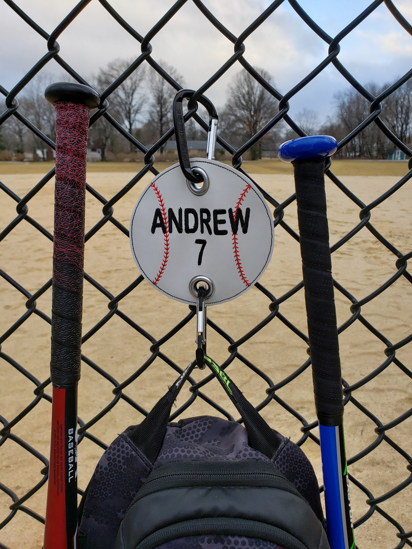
[request] How far should the jaws open to grab the black bat grip tape near [67, 242]?
[reply] Approximately 2.3 cm.
[request] Give me the range from the camera to the round leather bag tag near [201, 233].
[reply] Approximately 46.2 cm.
[request] Give me the width of the round leather bag tag near [201, 233], please.
[reply] Approximately 12.1 cm.
[request] need distance the black bat grip tape near [67, 242] to the black carabiner near [183, 133]
[reply] Approximately 12.5 cm.
